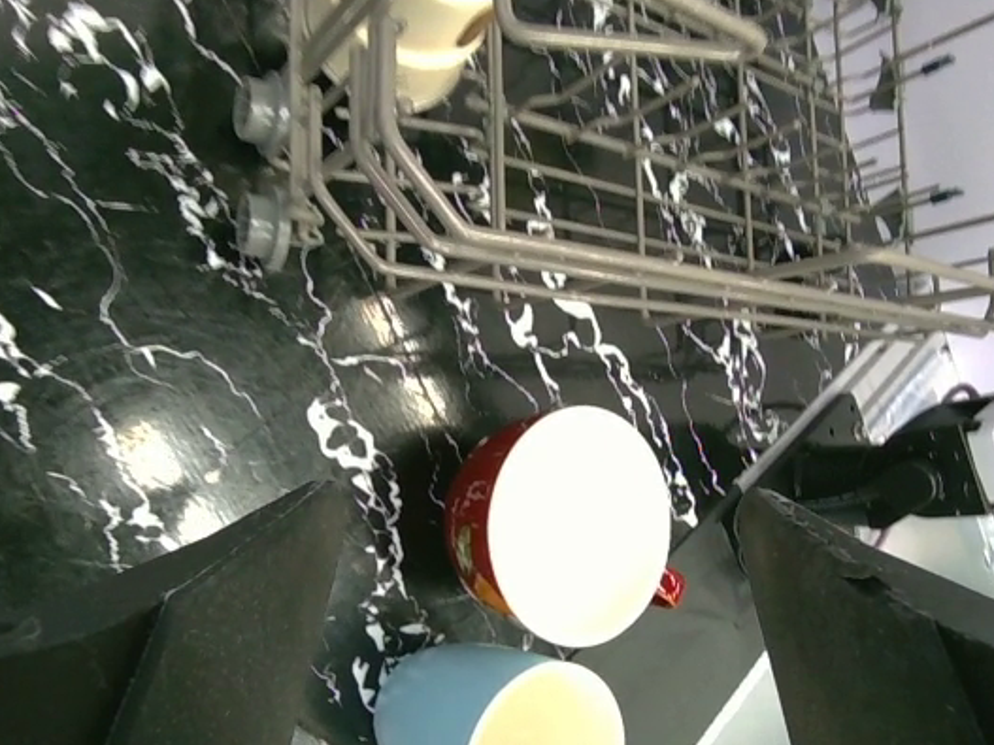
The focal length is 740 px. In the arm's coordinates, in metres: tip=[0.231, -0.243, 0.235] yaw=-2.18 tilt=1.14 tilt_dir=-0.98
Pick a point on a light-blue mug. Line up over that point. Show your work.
Light-blue mug: pixel (502, 740)
Going straight down, the gripper lands at: (231, 505)
Error right in the image ≈ 0.107 m
Error up in the image ≈ -0.103 m
Image right, in the arm's axes = (cos(yaw), sin(yaw)) = (cos(-2.18), sin(-2.18)) = (-0.572, -0.820)
Image up, in the arm's axes = (-sin(yaw), cos(yaw)) = (0.820, -0.572)
Move = error right * image right + error up * image up = 0.107 * (-0.572, -0.820) + (-0.103) * (0.820, -0.572) = (-0.146, -0.029) m
Target = tip + move = (0.231, -0.243) + (-0.146, -0.029) = (0.085, -0.272) m
Length of the move = sqrt((-0.146)^2 + (-0.029)^2) = 0.149 m
Lined up already (within 0.02 m)? 0.149 >= 0.02, so no
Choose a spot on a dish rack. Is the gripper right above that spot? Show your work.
Dish rack: pixel (642, 148)
Going straight down, the gripper lands at: (231, 505)
Error right in the image ≈ 0.217 m
Error up in the image ≈ 0.223 m
Image right, in the arm's axes = (cos(yaw), sin(yaw)) = (cos(-2.18), sin(-2.18)) = (-0.572, -0.820)
Image up, in the arm's axes = (-sin(yaw), cos(yaw)) = (0.820, -0.572)
Move = error right * image right + error up * image up = 0.217 * (-0.572, -0.820) + 0.223 * (0.820, -0.572) = (0.059, -0.305) m
Target = tip + move = (0.231, -0.243) + (0.059, -0.305) = (0.290, -0.548) m
Length of the move = sqrt(0.059^2 + (-0.305)^2) = 0.311 m
Lined up (within 0.02 m)? 0.311 >= 0.02, so no
